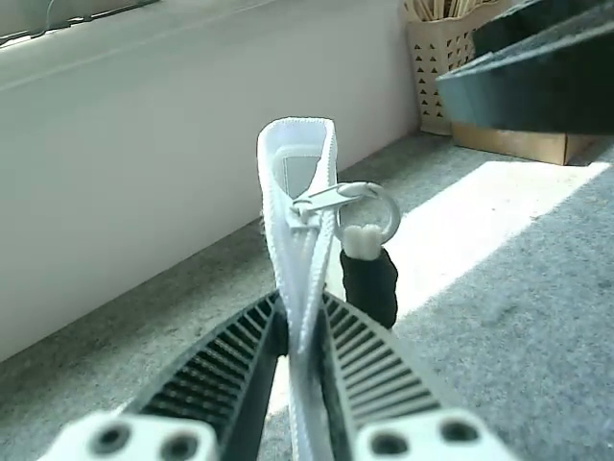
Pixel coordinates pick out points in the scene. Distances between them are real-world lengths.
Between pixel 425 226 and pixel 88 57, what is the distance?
0.37 m

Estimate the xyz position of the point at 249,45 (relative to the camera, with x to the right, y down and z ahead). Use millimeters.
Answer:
(-63, -211, 499)

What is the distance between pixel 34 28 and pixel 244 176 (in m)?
0.26

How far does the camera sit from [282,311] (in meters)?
0.13

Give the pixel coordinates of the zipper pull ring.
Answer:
[362, 205]

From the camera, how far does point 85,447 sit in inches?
2.88

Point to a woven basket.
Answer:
(451,48)

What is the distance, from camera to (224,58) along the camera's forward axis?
48.6 cm

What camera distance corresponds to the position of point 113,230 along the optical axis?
0.48 metres

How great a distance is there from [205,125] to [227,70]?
6.6 cm

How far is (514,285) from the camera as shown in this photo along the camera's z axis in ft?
1.20

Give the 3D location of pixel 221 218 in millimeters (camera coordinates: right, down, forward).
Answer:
(-106, -15, 548)

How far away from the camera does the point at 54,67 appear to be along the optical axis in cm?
39.7

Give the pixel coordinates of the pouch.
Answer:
[296, 182]

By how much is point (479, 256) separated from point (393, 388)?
0.34m

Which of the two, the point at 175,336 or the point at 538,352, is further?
the point at 175,336

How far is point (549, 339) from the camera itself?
1.030 ft

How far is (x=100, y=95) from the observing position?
1.402ft

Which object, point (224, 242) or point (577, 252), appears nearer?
point (577, 252)
